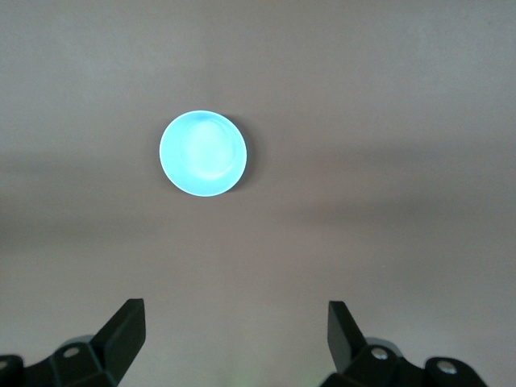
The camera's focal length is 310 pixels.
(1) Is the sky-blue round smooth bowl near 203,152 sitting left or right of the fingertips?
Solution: That's left.
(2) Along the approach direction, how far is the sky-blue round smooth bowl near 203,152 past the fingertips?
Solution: 12.4 inches more.
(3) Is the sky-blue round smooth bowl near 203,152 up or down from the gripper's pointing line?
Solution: It's up.
